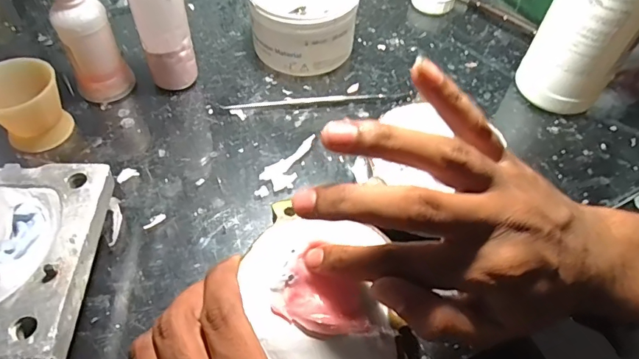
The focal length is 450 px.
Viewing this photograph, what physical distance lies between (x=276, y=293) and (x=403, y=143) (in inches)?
4.13

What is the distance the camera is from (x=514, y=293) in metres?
0.193

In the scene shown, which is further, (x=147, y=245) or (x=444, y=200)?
(x=147, y=245)

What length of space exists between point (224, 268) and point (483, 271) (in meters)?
0.124

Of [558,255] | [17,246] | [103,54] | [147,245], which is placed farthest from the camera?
[103,54]

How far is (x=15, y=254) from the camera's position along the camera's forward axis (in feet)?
0.756

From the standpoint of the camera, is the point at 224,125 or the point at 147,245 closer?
the point at 147,245

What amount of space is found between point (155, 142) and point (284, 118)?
0.100m

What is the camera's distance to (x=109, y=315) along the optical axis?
25.7cm

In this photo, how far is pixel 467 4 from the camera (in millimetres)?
479

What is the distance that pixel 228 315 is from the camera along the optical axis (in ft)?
0.656

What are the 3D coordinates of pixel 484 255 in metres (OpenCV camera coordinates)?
(0.071, 0.033, 0.191)

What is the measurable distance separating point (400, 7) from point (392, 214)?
0.353 meters

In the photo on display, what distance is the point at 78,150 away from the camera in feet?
1.079

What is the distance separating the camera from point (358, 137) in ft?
0.602

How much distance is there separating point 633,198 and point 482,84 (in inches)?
5.88

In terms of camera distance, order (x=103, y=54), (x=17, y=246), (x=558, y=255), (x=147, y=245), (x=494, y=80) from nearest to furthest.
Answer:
(x=558, y=255)
(x=17, y=246)
(x=147, y=245)
(x=103, y=54)
(x=494, y=80)

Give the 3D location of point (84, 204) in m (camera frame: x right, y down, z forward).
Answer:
(-0.133, 0.014, 0.253)

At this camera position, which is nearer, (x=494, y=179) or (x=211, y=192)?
(x=494, y=179)

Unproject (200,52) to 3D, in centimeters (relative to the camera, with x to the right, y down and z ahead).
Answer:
(-10.7, -11.5, 40.4)

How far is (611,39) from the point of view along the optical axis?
0.320 meters

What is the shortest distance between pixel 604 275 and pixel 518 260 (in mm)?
67

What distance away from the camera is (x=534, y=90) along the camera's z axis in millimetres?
381
